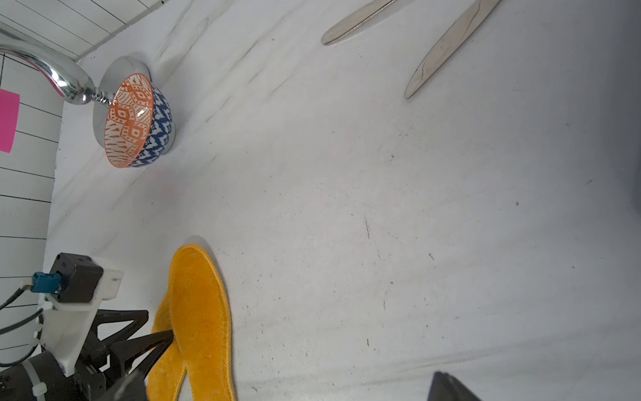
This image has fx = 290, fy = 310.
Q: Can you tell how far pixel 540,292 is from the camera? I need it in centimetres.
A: ~19.6 centimetres
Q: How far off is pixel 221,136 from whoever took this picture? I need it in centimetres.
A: ~35.8 centimetres
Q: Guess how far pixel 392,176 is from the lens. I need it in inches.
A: ~9.9 inches
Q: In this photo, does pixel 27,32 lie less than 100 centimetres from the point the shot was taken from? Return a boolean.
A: True
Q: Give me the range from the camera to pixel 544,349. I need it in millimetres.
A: ~190 millimetres
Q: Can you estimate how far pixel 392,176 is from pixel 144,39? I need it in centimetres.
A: ~48.9 centimetres
